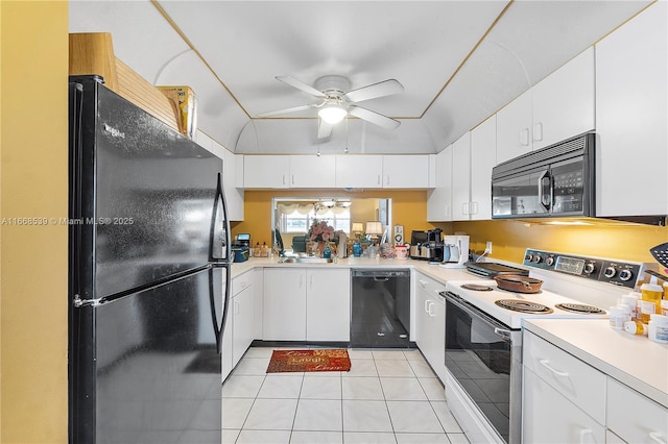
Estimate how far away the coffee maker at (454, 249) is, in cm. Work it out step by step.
Edges: (455, 234), (455, 268)
Physical span ≈ 32.1 cm
Span in pixels = 268 − 234 = 34 px
Focal length ≈ 300 px
Distance = focal length × physical span / span in pixels = 300 × 32.1 / 34 = 283.2 cm
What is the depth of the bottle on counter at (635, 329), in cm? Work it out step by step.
Edges: (624, 326), (647, 329)
Physical span ≈ 9.1 cm
Span in pixels = √((647 − 624)² + (329 − 326)²) = 23 px
Distance = focal length × physical span / span in pixels = 300 × 9.1 / 23 = 118.7 cm
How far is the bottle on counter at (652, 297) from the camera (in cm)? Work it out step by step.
Edges: (650, 277), (648, 321)
Physical span ≈ 17.0 cm
Span in pixels = √((650 − 648)² + (321 − 277)²) = 44 px
Distance = focal length × physical span / span in pixels = 300 × 17.0 / 44 = 115.9 cm
